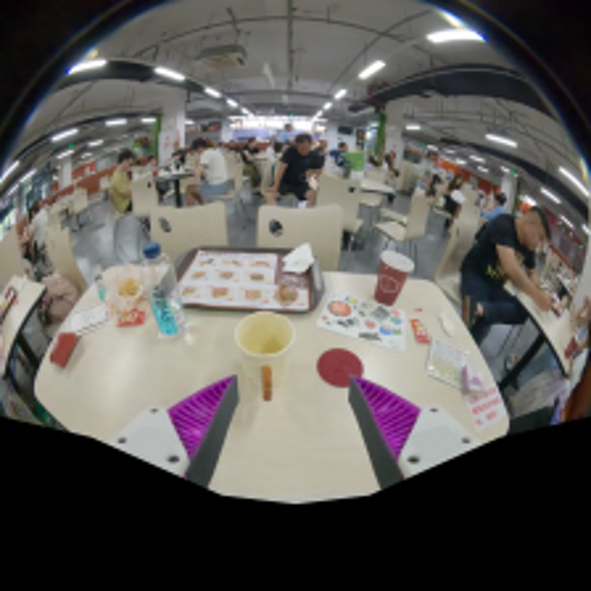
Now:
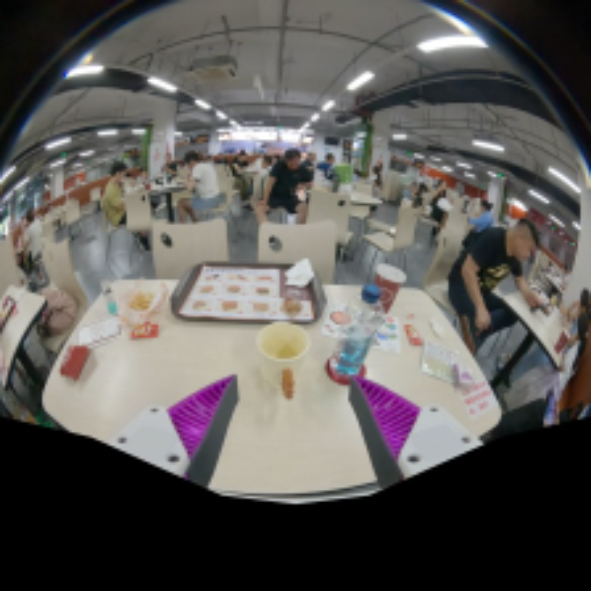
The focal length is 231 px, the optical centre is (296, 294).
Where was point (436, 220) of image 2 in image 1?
[450, 212]
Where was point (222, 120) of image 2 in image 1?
[234, 108]
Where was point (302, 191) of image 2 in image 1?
[312, 177]
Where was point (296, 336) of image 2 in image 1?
[282, 327]
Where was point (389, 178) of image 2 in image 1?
[402, 168]
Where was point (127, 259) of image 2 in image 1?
[135, 246]
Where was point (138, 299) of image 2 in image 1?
[127, 285]
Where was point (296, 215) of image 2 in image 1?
[306, 201]
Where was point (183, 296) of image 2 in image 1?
[173, 282]
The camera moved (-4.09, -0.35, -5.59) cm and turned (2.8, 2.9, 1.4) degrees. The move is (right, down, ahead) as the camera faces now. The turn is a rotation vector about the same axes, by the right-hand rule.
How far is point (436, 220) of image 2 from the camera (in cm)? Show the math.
In image 1: (450, 212)
Lens distortion: too large to triangulate
Estimated depth ~ 352.1 cm
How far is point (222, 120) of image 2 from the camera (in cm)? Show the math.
In image 1: (234, 108)
Lens distortion: too large to triangulate
Estimated depth ~ 570.1 cm
